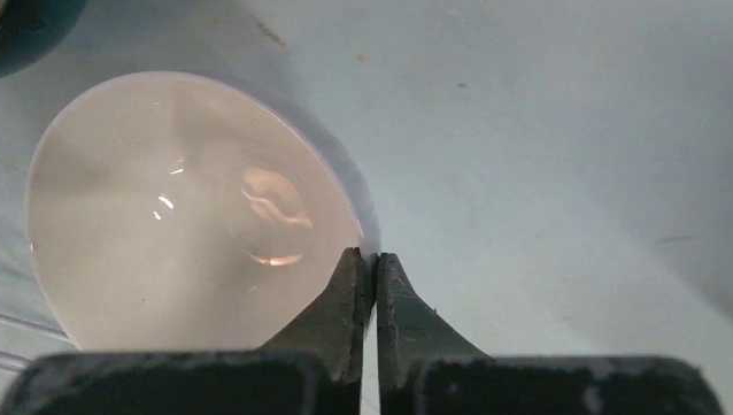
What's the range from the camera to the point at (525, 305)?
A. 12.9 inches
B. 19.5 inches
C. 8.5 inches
C.
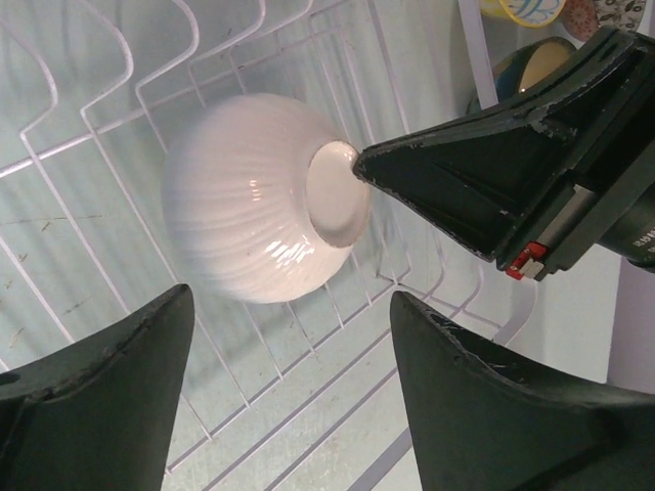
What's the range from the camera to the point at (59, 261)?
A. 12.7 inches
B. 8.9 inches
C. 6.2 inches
B.
